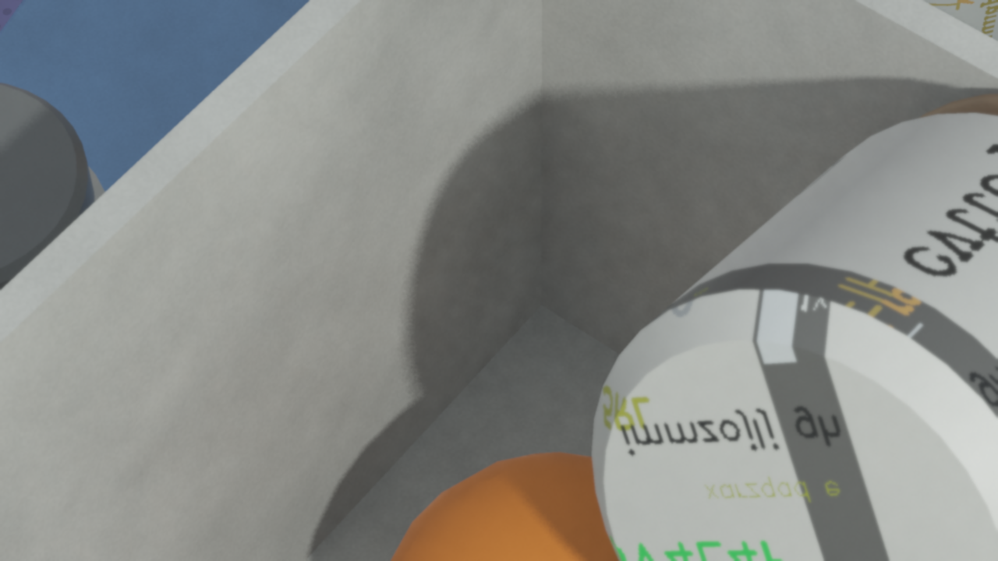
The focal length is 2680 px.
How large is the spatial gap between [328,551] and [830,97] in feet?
0.57

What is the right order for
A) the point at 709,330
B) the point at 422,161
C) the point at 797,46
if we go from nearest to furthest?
the point at 709,330 < the point at 797,46 < the point at 422,161

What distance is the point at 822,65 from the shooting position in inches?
20.65

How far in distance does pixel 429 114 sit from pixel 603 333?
11.8 cm

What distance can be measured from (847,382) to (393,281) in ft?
0.62

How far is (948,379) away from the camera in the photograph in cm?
40.9

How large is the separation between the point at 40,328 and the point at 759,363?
131 mm

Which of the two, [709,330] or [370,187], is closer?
[709,330]

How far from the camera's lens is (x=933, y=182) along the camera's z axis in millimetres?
450

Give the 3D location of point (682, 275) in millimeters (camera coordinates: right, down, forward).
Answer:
(42, -1, 614)

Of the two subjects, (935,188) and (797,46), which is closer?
(935,188)

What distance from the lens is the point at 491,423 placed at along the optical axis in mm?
648

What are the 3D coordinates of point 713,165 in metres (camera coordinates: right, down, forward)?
(0.046, -0.025, 0.574)

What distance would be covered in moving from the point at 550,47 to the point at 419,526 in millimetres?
109

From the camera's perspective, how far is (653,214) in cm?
60.4

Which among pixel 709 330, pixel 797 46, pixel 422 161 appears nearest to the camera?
pixel 709 330

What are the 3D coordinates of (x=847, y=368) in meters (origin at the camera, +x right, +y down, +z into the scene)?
(0.054, 0.014, 0.412)

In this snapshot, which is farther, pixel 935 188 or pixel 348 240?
pixel 348 240

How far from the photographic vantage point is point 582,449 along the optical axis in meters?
0.64

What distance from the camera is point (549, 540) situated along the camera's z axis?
21.01 inches

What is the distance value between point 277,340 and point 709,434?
0.14 m

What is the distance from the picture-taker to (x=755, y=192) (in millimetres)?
571

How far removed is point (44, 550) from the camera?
1.692 feet
